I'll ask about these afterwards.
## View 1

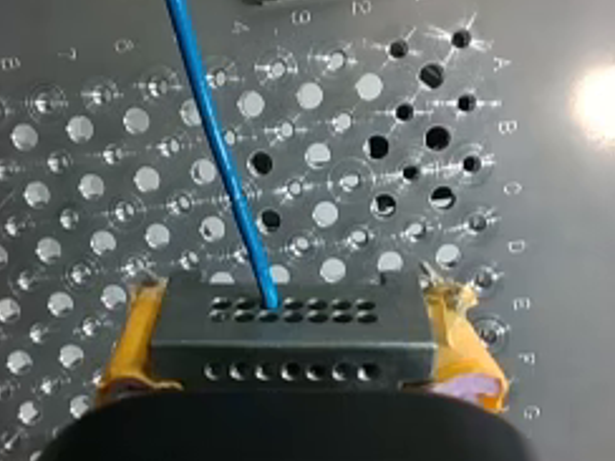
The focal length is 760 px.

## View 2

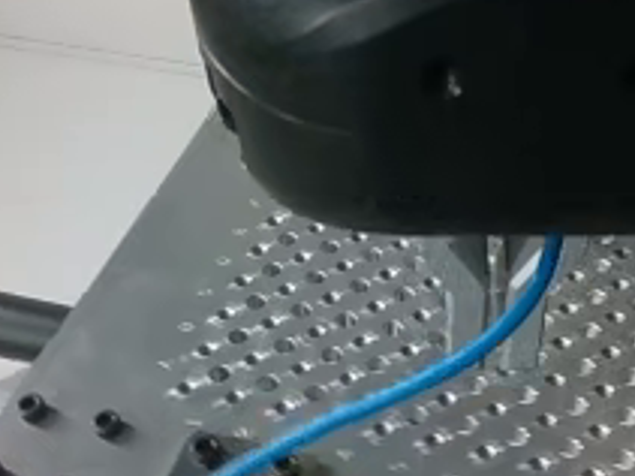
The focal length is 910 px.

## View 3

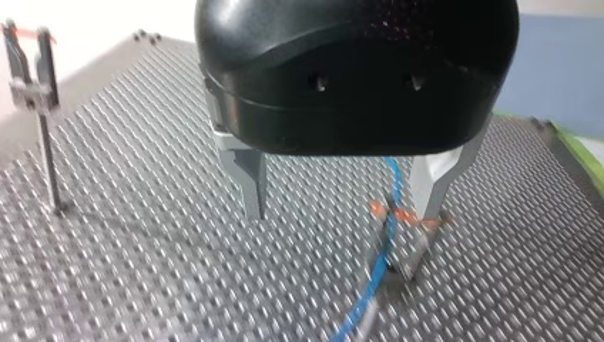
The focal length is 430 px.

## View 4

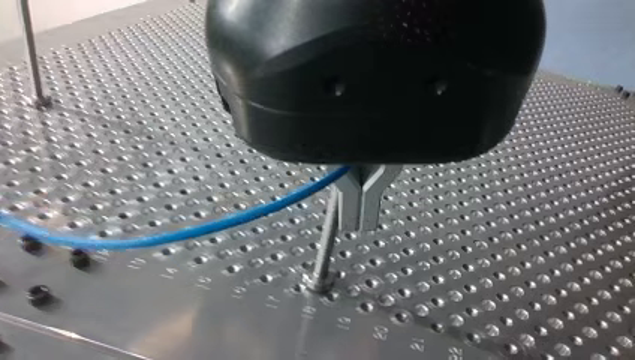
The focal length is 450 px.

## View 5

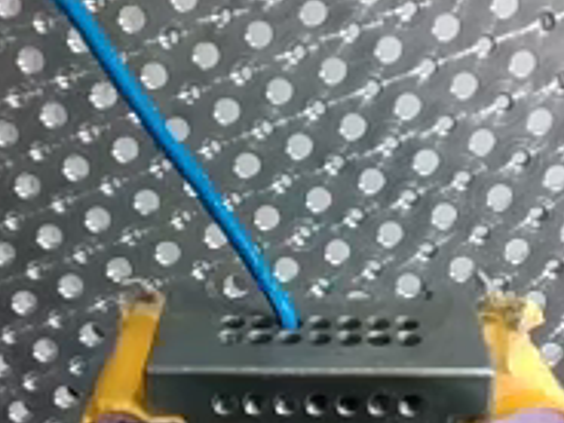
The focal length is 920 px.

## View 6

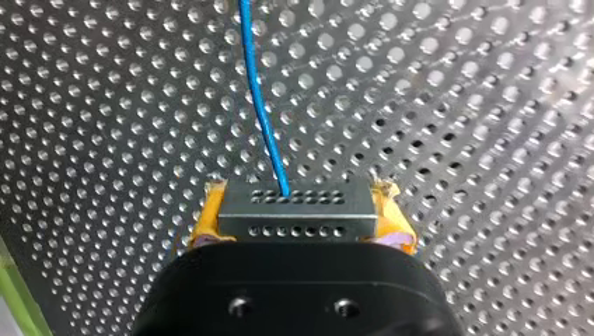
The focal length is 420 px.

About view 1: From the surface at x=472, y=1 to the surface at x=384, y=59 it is 36 millimetres.
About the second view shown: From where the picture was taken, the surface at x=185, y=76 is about 1751 millimetres away.
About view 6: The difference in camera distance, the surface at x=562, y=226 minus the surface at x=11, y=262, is -141 millimetres.
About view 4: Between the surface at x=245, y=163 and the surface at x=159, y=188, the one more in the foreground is the surface at x=159, y=188.
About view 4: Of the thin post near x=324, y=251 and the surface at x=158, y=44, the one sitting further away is the surface at x=158, y=44.
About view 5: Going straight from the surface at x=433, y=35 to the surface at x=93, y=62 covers 123 millimetres.
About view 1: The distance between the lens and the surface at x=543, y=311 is 279 millimetres.
